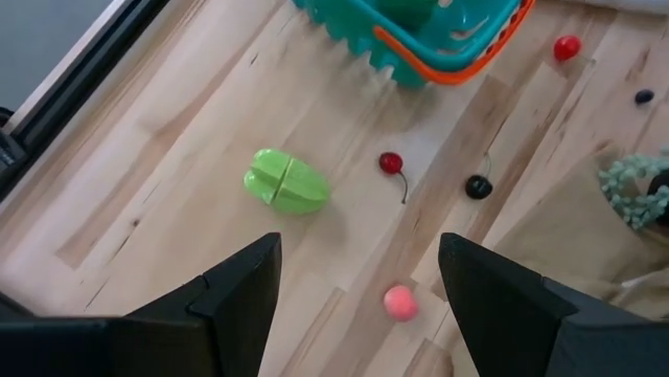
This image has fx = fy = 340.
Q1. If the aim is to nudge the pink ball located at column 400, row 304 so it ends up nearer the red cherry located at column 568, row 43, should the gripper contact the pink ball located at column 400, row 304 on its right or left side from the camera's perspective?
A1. Left

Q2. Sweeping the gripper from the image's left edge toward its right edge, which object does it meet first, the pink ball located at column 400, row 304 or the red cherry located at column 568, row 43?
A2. The pink ball

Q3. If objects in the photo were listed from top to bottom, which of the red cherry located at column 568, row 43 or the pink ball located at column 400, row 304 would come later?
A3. The pink ball

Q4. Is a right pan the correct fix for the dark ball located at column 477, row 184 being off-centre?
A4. Yes

